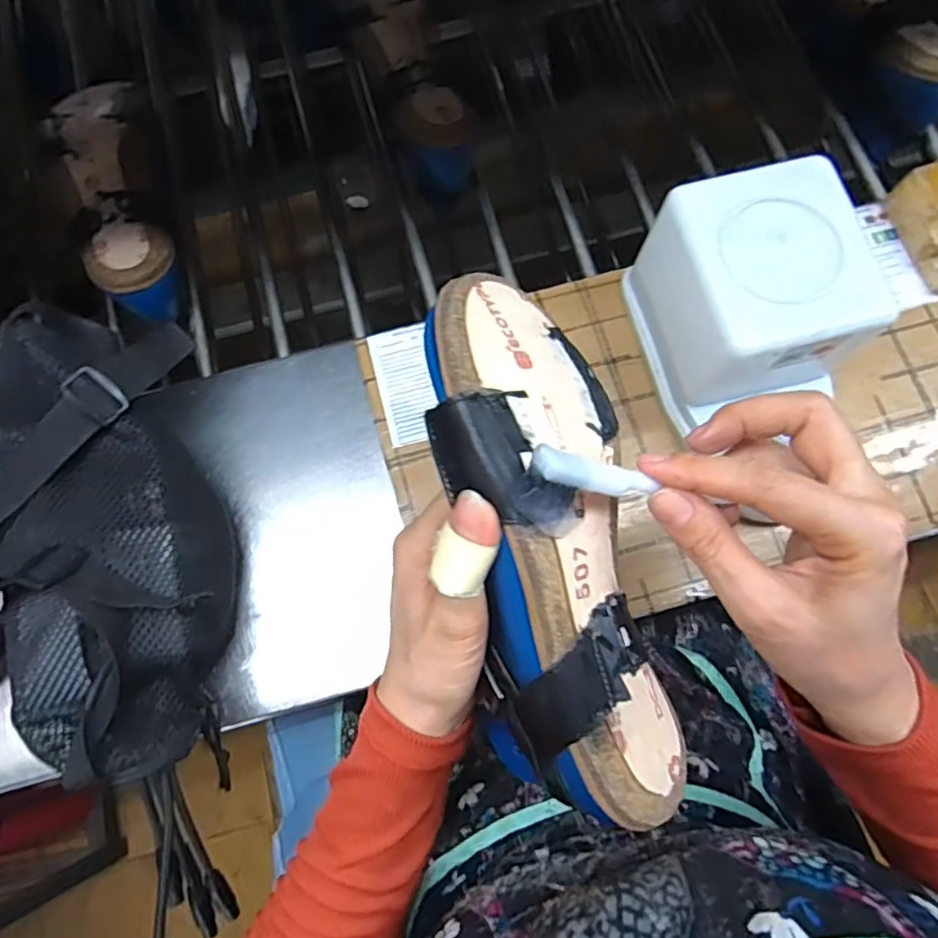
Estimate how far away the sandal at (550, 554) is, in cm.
25.6
